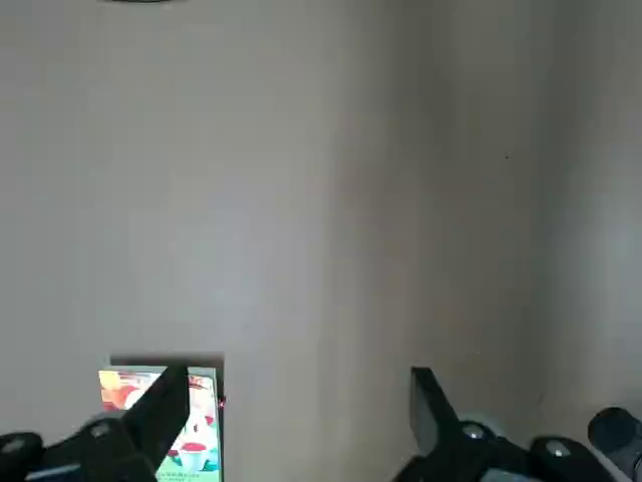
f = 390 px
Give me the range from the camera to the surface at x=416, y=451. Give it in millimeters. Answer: 643 mm.
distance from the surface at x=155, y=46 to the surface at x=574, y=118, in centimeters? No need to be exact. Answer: 60 cm.
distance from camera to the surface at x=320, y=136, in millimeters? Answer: 551 mm.
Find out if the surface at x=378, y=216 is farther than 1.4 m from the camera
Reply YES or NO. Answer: NO.
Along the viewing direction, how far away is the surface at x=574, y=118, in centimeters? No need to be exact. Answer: 56 cm.
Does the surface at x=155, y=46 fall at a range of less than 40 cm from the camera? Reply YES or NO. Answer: NO.
